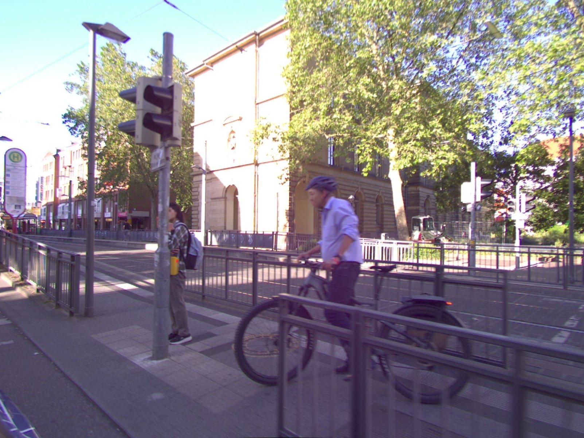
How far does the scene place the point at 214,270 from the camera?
11829mm

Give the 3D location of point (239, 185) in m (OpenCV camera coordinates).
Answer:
(-4.22, -2.60, 28.82)

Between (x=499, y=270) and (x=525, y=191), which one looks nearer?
(x=499, y=270)

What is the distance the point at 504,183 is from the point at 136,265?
1080 inches

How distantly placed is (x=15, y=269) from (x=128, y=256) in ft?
27.6

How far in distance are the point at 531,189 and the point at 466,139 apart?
224 inches

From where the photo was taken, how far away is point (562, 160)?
2452cm

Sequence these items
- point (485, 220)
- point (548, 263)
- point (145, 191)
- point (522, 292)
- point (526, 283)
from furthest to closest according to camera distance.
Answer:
point (485, 220) > point (145, 191) > point (526, 283) > point (548, 263) > point (522, 292)

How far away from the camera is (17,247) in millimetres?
8336

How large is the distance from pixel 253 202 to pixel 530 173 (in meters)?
19.2

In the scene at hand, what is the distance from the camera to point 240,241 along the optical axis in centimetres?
1977

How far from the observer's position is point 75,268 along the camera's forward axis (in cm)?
960

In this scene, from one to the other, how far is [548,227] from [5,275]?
109ft

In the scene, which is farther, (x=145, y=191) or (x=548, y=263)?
(x=145, y=191)

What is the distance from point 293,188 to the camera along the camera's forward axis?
83.9 feet

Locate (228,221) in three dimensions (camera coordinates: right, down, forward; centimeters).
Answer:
(-532, 16, 3038)

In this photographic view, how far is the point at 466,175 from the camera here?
28448 millimetres

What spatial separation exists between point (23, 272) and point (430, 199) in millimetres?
41090

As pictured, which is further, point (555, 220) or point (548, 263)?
point (555, 220)

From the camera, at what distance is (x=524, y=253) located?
9.18m

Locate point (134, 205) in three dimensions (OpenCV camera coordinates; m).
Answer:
(-18.88, -1.62, 43.31)

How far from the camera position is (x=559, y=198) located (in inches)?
878

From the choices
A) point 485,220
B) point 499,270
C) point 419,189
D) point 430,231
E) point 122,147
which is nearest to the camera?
point 499,270
